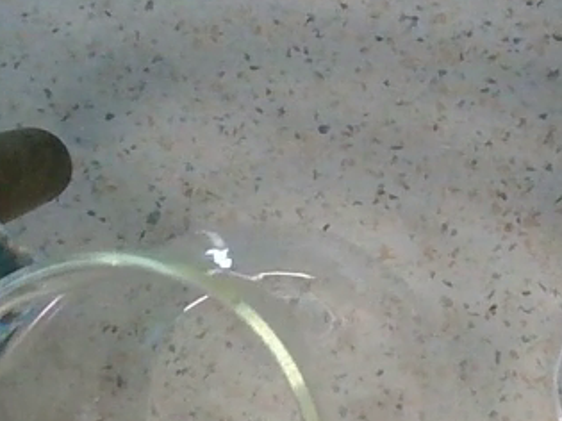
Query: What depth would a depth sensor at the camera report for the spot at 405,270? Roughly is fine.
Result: 0.21 m
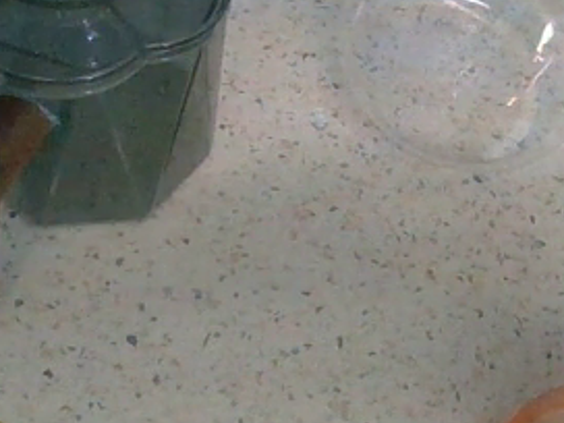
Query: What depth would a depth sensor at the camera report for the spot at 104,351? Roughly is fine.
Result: 0.28 m
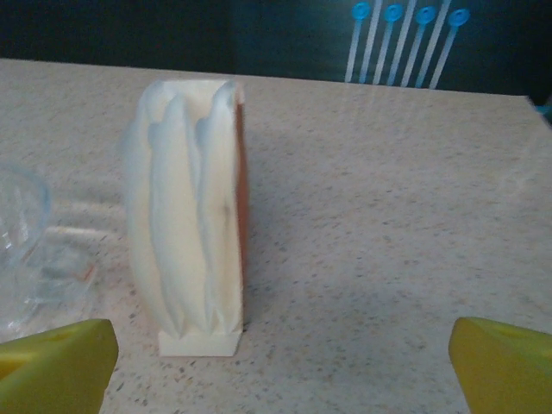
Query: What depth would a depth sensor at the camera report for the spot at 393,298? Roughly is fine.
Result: 0.24 m
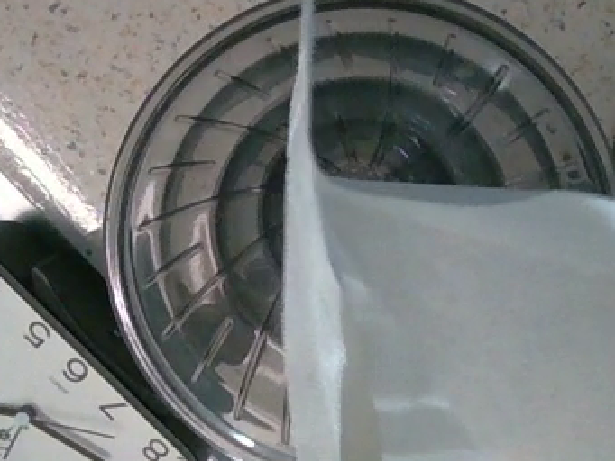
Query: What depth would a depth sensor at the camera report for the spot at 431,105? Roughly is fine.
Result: 0.15 m
